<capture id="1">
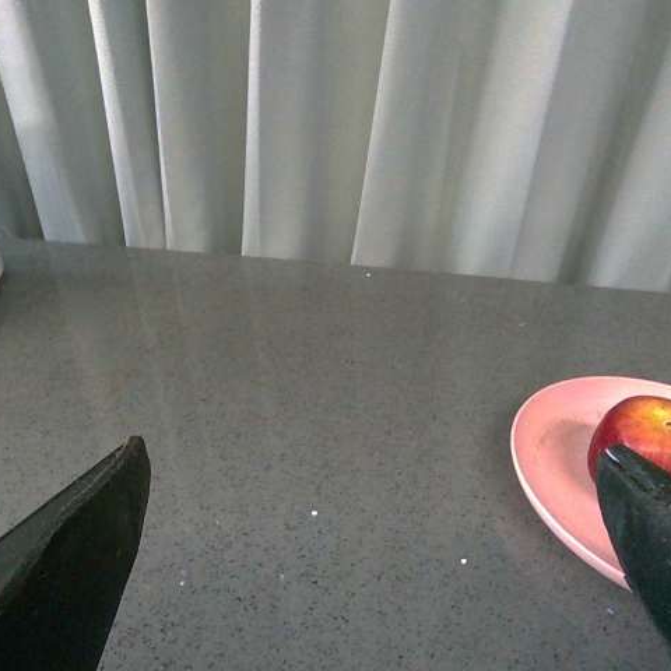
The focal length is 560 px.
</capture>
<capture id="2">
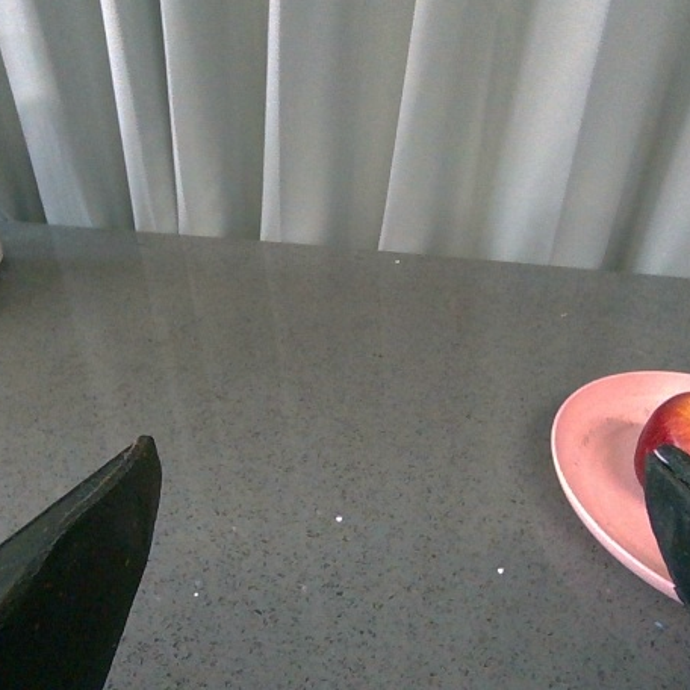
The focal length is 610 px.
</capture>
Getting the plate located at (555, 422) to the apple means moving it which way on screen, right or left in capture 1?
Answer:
Right.
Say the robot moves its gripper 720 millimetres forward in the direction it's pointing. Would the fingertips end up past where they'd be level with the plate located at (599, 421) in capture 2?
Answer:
Yes.
